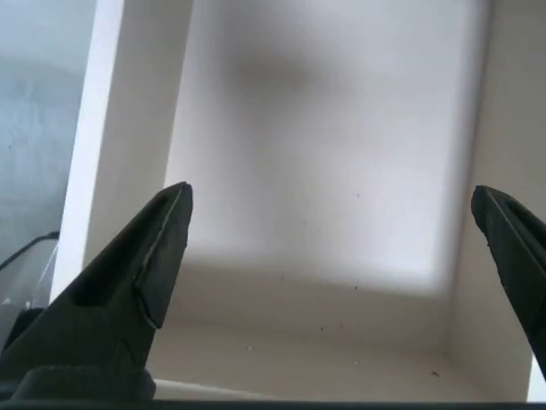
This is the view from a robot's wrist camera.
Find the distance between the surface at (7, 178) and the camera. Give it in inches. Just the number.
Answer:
30.6
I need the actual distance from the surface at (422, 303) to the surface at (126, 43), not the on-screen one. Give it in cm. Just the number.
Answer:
36.7
